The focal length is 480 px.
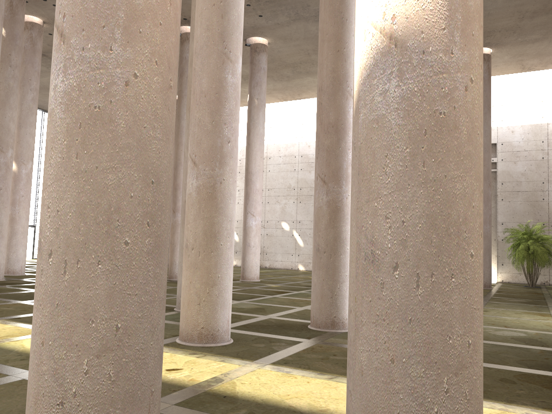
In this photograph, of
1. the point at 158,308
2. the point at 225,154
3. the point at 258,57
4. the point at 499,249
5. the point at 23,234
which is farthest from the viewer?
the point at 499,249

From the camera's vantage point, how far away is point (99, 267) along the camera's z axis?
8.95ft

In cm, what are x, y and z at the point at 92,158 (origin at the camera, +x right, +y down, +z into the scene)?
(-106, -28, 277)

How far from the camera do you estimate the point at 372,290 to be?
2.73 metres

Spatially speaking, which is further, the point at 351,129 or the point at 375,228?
the point at 351,129

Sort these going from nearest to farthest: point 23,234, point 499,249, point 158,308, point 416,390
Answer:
point 416,390, point 158,308, point 23,234, point 499,249

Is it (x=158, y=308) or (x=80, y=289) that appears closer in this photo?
(x=80, y=289)

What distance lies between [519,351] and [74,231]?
23.7ft

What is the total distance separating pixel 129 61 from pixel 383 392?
7.89 feet

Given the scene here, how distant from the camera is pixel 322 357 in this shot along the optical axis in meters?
6.65

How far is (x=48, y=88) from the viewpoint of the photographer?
28806 mm

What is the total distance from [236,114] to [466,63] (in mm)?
5258

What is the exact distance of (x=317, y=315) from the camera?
888 centimetres

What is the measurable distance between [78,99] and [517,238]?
2417 centimetres

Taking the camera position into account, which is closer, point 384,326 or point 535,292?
point 384,326

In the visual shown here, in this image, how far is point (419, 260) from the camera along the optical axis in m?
2.61

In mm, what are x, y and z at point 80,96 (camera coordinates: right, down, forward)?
(-1145, -649, 2800)

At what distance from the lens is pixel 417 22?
273 cm

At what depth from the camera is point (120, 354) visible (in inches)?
108

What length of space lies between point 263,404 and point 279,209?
2656 centimetres

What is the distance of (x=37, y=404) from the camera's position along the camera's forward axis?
2713mm

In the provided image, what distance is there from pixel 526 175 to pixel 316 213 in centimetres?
1977

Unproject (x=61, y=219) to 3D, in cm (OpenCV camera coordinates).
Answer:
(-124, 7, 276)
